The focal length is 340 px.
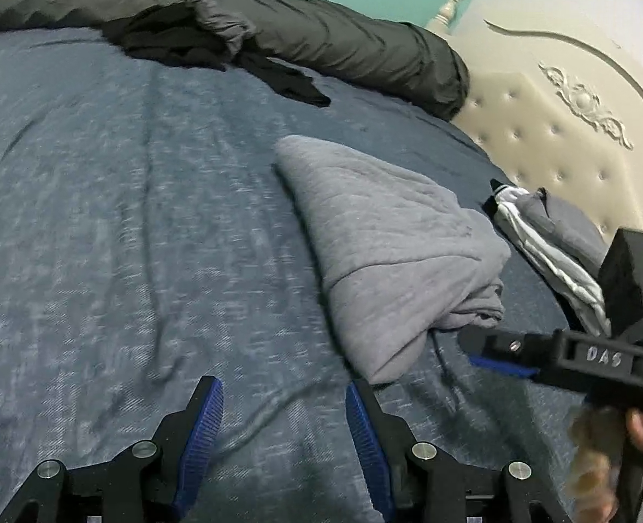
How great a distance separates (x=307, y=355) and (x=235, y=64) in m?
0.651

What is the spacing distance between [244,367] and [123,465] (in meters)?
0.146

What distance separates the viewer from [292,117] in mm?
509

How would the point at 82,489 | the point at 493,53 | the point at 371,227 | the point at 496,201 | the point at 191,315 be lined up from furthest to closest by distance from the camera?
the point at 493,53 > the point at 496,201 > the point at 371,227 > the point at 191,315 > the point at 82,489

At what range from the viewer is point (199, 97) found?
44.0 cm

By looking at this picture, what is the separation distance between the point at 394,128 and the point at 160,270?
0.671 metres

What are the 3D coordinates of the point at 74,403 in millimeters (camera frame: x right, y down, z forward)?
(-131, 73, 134)

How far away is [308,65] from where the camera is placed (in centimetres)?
82.8

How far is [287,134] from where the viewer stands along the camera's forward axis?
0.453 m

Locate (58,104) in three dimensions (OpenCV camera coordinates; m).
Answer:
(-0.293, -0.195, 0.273)

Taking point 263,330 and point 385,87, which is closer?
point 263,330

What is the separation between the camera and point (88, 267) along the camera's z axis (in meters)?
0.190

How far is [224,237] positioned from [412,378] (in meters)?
0.190

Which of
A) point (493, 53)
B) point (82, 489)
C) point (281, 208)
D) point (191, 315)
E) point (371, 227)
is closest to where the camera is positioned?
point (82, 489)

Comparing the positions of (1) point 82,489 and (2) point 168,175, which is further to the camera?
(2) point 168,175

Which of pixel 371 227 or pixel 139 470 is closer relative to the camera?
pixel 139 470

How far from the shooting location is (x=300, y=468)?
17.0 cm

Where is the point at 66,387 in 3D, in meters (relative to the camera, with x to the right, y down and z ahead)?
(-0.138, 0.066, 0.137)

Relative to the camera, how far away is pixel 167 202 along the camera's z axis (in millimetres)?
266

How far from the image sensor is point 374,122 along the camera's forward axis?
0.703 m

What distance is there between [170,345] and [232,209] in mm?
146

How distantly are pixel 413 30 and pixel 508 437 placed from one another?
1.200 m

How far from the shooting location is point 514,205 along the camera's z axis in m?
0.587
